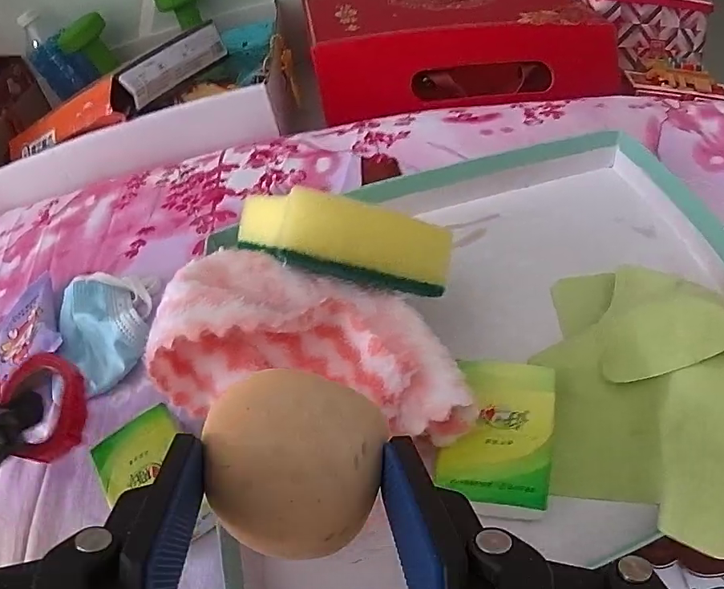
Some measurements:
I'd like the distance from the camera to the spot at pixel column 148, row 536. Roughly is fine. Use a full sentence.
The picture puts the spot at pixel column 148, row 536 at a depth of 7 cm.
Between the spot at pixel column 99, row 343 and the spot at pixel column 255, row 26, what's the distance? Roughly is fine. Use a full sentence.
The spot at pixel column 99, row 343 and the spot at pixel column 255, row 26 are 50 cm apart.
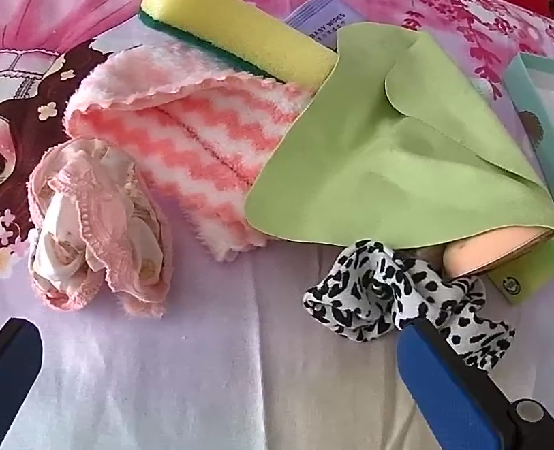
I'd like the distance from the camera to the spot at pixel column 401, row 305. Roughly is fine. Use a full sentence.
The picture puts the spot at pixel column 401, row 305 at a depth of 13 cm.
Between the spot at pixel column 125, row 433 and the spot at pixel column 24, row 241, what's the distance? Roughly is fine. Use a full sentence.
The spot at pixel column 125, row 433 and the spot at pixel column 24, row 241 are 10 cm apart.
